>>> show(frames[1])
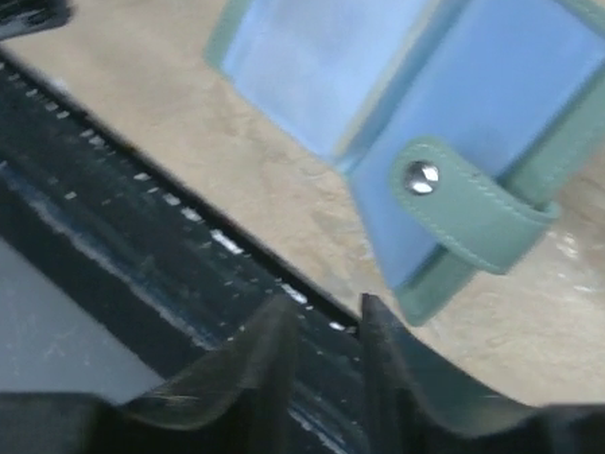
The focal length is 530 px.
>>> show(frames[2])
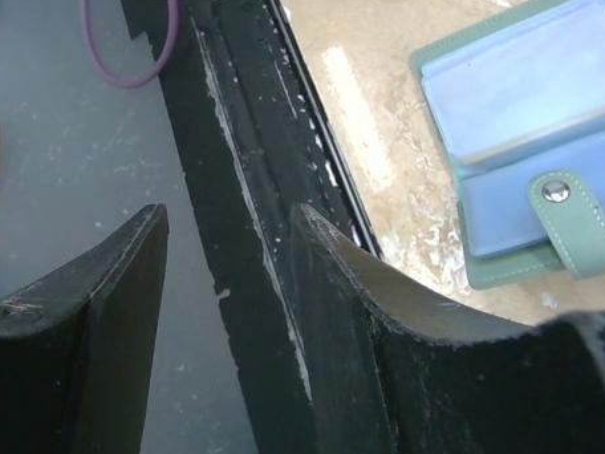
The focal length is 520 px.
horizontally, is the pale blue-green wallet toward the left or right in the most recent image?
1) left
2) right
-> 2
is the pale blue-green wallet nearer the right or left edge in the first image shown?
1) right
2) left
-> 1
